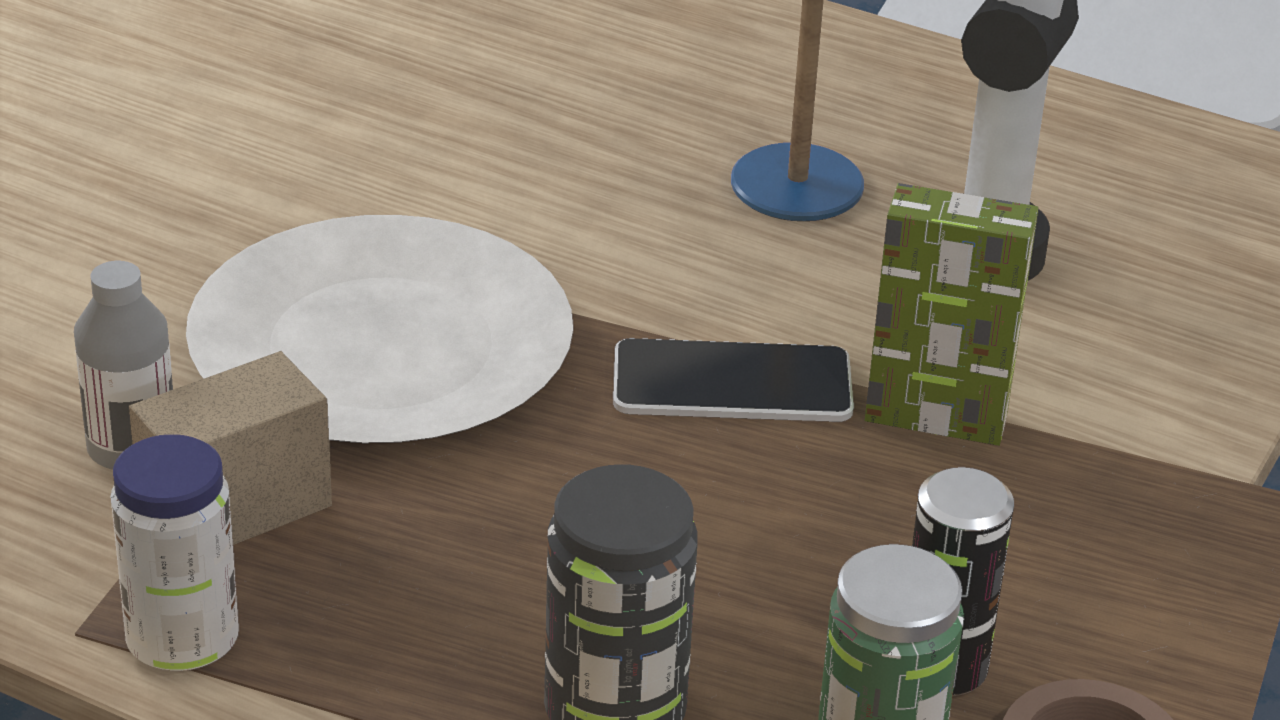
[request] How far back from the lens is the box at column 949, row 312?
[reply] about 1.70 meters
[request] What's the distance from my viewpoint to the jar at column 892, row 637?
[reply] about 1.43 meters
[request] What's the as-the-crow-flies distance from the jar at column 892, row 637 to the surface at column 719, row 4?
[reply] about 0.90 meters
[request] I'd like to know which is nearer the camera: the surface at column 349, row 373 or the surface at column 917, row 669.
[reply] the surface at column 917, row 669
[request] How much distance lies between the box at column 949, row 312 and the surface at column 77, row 423, point to point?
[reply] about 0.56 meters
[request] Give me the depth of the surface at column 349, row 323.
[reply] about 1.83 meters
[request] Less than 4 meters from the camera: is that where the surface at column 117, row 196 is?
[reply] yes
